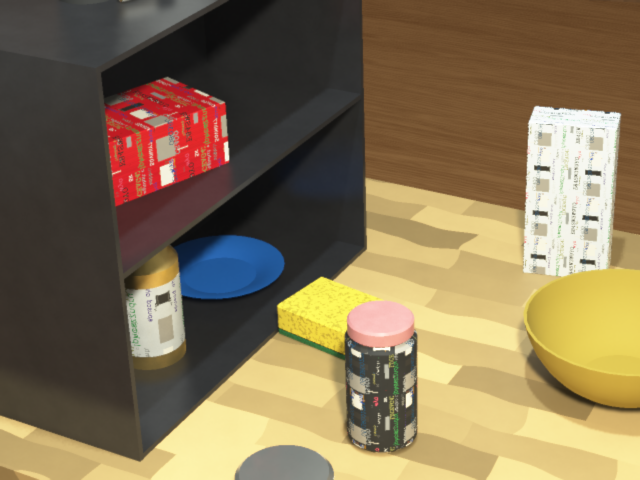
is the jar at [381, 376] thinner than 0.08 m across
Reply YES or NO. YES
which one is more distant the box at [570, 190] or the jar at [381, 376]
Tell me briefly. The box lies farther out.
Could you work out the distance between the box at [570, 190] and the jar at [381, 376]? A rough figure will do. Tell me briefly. Best guess: 0.4 m.
